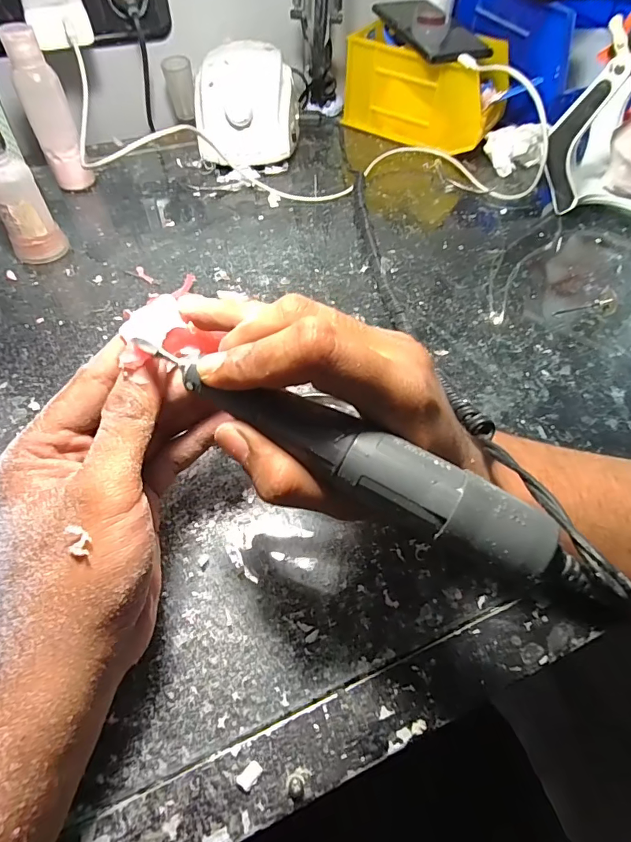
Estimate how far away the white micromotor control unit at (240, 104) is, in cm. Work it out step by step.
Opposite edges: (246, 40), (246, 166)
Physical size ≈ 13.7 cm
Size in the image = 166 - 40 = 126 px
Focal length ≈ 450 px
Depth = focal length × physical size / size in the image = 450 × 13.7 / 126 = 48.9 cm
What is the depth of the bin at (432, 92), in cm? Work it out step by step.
Opposite edges: (346, 50), (502, 115)
Physical size ≈ 19.6 cm
Size in the image = √((502 - 346)² + (115 - 50)²) = 169 px
Depth = focal length × physical size / size in the image = 450 × 19.6 / 169 = 52.2 cm
